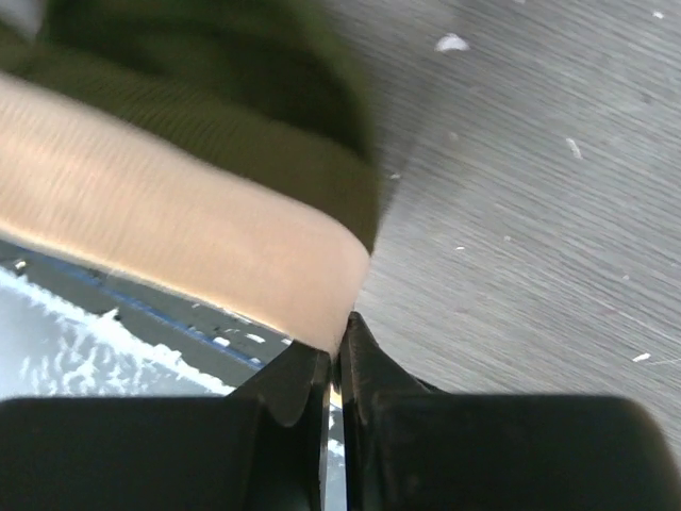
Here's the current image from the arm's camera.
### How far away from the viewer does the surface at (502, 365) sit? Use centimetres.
about 27.1 centimetres

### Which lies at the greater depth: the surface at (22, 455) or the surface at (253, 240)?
the surface at (253, 240)

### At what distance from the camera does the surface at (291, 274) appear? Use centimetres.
about 11.2 centimetres

